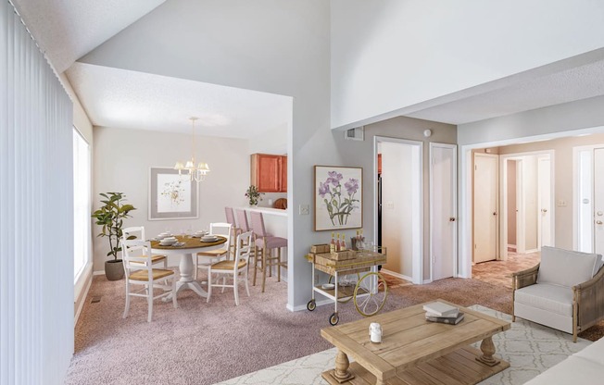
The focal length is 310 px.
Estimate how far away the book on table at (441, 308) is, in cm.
256.2
